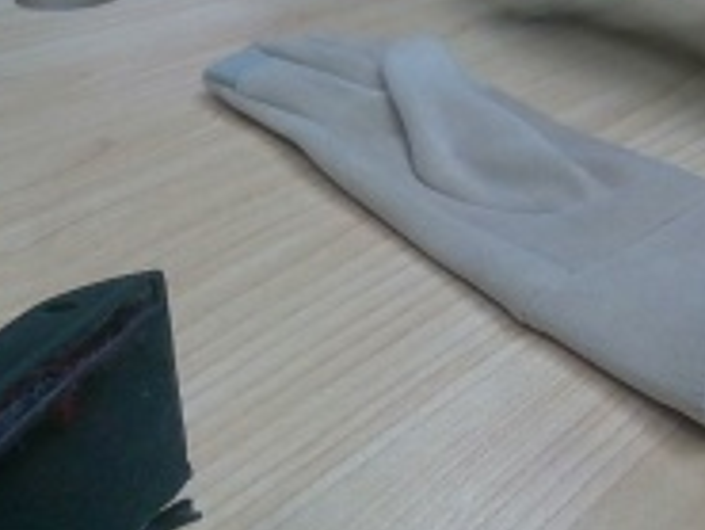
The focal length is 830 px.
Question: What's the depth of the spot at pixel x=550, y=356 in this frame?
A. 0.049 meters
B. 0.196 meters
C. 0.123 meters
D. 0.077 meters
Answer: B.

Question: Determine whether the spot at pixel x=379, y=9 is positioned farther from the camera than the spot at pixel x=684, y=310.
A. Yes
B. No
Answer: A.

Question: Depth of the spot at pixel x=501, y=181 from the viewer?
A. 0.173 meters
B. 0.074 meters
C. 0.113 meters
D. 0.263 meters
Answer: D.

